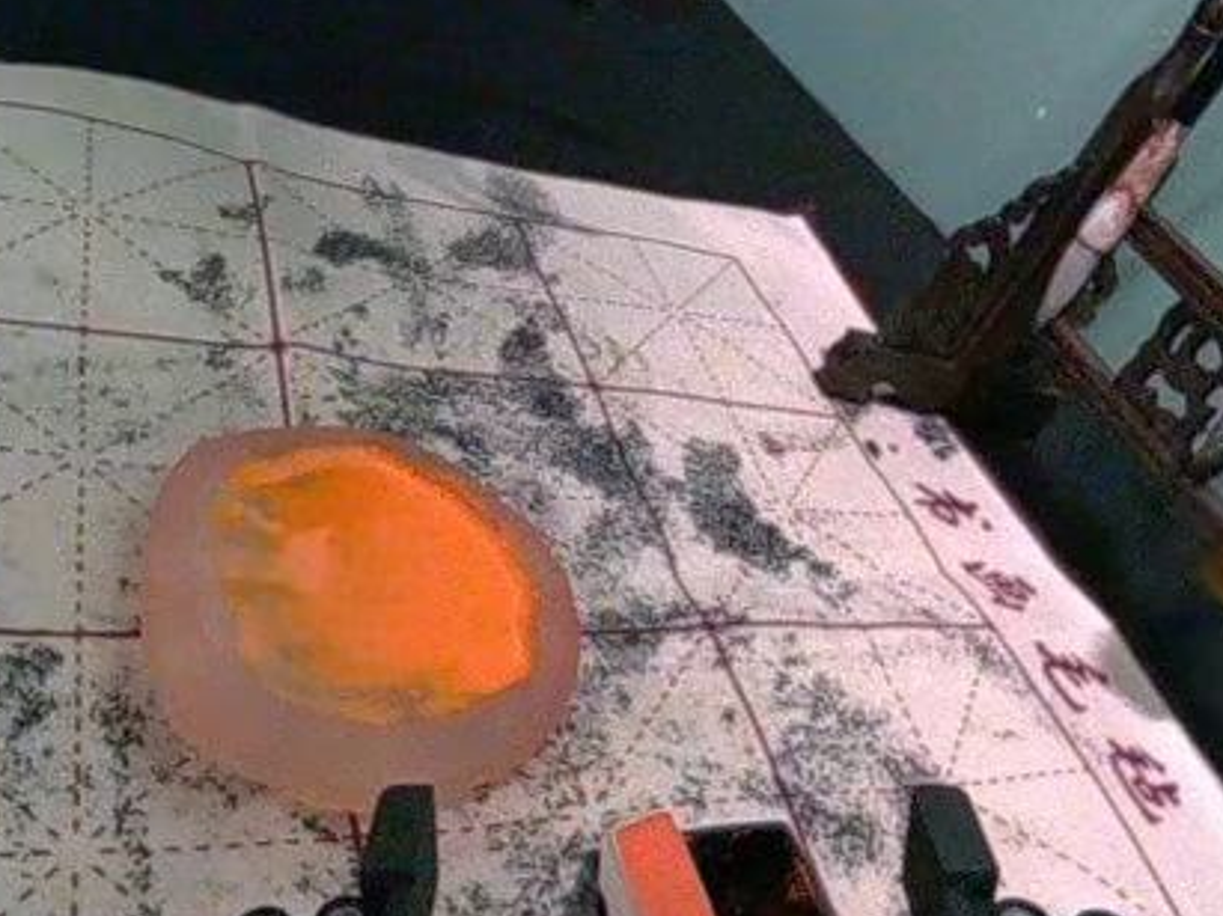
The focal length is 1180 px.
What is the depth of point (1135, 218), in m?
0.366
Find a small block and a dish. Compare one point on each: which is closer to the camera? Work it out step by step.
Small block: pixel (656, 902), depth ≈ 15.2 cm
Dish: pixel (224, 703), depth ≈ 21.9 cm
Compare the depths: 15.2 < 21.9
Closer to the camera: small block
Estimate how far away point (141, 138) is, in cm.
37.5
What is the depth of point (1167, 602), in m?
0.397
